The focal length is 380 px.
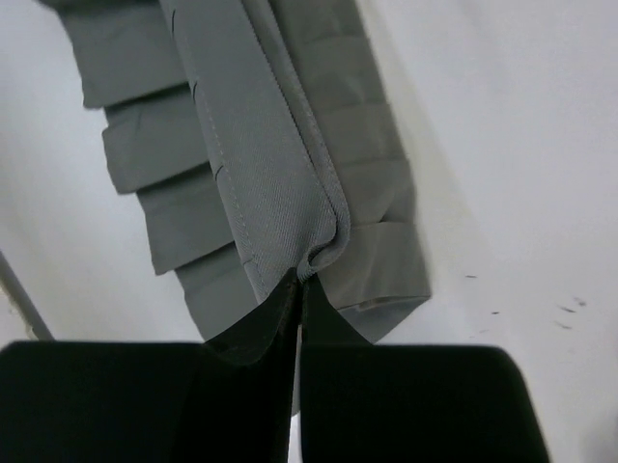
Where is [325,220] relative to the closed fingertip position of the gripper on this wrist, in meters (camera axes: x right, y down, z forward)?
(0.009, -0.023, 0.008)

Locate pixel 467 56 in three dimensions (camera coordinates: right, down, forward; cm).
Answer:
(10.7, -12.3, 26.8)

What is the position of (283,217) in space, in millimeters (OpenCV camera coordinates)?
(-15, -5, 162)

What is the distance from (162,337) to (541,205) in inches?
12.61

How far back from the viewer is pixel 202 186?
0.28 metres

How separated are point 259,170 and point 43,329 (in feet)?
0.93

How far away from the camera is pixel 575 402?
12.10 inches

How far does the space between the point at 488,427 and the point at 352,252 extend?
0.22 metres

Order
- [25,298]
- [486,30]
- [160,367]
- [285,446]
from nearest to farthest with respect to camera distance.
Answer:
[160,367] < [285,446] < [486,30] < [25,298]

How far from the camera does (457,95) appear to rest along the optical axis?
0.27 m

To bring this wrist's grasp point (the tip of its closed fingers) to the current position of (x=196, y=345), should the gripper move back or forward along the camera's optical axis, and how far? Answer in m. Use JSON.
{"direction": "back", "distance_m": 0.115}

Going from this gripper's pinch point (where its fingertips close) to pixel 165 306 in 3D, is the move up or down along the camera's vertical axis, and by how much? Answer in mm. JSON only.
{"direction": "down", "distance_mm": 45}

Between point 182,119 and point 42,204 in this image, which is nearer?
point 182,119

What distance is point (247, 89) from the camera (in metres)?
0.18

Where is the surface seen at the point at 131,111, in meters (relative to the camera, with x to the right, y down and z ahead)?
(-0.135, -0.086, 0.274)

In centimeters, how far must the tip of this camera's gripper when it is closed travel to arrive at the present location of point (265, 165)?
5.4

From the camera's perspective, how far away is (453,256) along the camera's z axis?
29.3 centimetres

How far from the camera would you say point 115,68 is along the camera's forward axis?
26.7 cm

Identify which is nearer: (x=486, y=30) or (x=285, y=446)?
(x=285, y=446)

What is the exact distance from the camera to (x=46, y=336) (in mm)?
324

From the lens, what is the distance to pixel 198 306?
0.29 m

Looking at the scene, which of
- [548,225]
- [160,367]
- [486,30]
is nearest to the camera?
[160,367]

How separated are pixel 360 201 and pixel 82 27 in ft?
0.77

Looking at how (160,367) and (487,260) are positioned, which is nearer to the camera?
(160,367)

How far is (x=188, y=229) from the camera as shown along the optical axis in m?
0.28

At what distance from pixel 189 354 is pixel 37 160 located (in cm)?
34.7

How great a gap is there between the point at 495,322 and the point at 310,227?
0.22 m
